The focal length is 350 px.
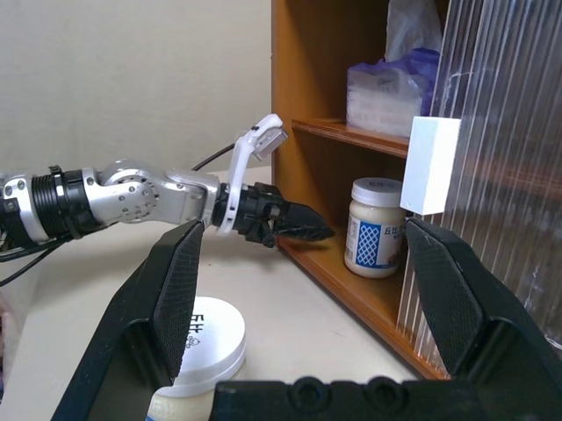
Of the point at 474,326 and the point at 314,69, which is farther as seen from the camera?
the point at 314,69

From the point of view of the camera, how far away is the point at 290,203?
1.192 ft

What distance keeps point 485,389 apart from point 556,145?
139 mm

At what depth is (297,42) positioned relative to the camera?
0.357 metres

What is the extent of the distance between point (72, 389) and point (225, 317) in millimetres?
136

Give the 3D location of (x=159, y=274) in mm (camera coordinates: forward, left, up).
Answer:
(77, 25, -15)

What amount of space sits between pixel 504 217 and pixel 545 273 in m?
0.033

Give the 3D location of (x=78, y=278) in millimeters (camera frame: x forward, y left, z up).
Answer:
(379, 215, -77)

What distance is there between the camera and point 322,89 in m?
0.383

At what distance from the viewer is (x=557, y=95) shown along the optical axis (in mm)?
155

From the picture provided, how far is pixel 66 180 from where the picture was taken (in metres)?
0.292

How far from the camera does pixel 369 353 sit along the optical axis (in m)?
0.288

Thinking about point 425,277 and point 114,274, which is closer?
point 425,277

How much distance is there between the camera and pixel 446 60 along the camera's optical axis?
197 mm

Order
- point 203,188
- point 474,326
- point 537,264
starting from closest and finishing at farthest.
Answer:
1. point 474,326
2. point 537,264
3. point 203,188

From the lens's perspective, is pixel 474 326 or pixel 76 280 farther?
pixel 76 280

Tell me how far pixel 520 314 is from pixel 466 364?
16 mm

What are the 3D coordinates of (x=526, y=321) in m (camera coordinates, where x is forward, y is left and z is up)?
(0.065, -0.049, -0.022)

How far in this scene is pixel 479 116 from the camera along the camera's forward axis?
18.6cm

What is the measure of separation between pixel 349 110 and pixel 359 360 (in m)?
0.229

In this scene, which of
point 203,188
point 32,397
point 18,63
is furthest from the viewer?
point 18,63

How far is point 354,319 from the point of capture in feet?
1.068

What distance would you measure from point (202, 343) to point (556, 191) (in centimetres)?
18.6
